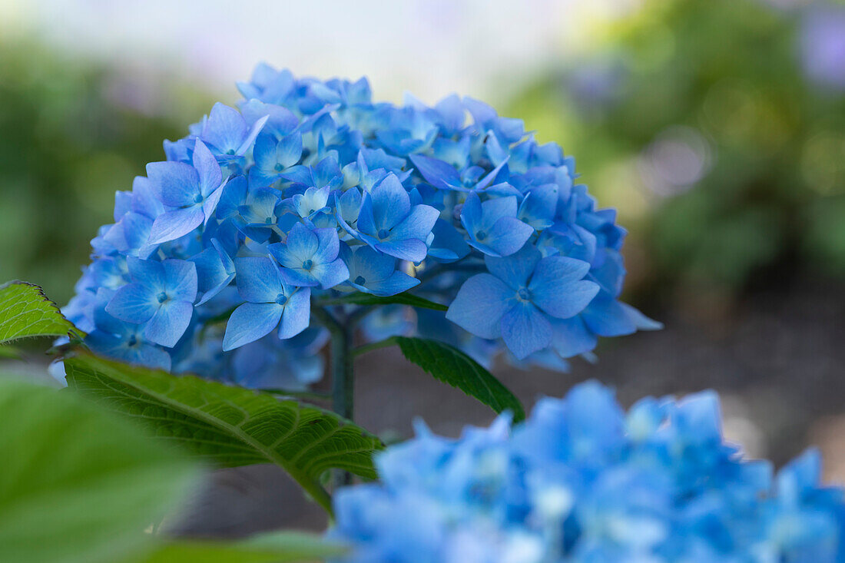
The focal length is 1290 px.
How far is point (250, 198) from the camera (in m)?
0.352
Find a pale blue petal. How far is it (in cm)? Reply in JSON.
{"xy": [482, 305], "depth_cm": 36.0}
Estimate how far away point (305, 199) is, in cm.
34.7
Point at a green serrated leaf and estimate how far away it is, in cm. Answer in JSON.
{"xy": [229, 422], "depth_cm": 34.4}
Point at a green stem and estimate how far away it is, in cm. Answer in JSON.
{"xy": [340, 371], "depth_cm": 39.2}
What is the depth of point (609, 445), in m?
0.266
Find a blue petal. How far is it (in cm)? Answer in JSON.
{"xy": [561, 286], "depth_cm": 36.1}
